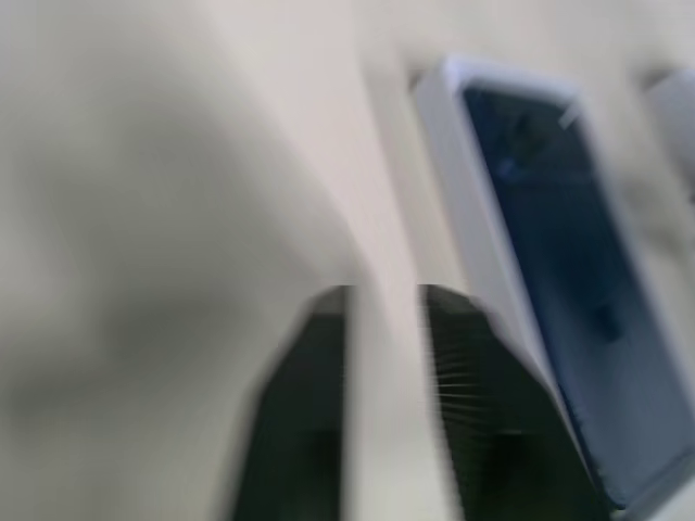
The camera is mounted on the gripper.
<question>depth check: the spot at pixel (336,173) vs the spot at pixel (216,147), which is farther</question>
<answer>The spot at pixel (336,173)</answer>
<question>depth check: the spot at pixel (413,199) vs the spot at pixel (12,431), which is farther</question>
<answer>The spot at pixel (413,199)</answer>
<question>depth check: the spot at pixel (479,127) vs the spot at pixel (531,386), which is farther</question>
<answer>The spot at pixel (479,127)</answer>
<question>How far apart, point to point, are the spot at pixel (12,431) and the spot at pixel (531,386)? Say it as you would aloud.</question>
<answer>Ten centimetres</answer>
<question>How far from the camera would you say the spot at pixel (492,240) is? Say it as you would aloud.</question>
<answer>Fifteen centimetres</answer>
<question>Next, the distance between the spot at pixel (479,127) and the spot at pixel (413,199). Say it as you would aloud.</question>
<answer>Four centimetres</answer>
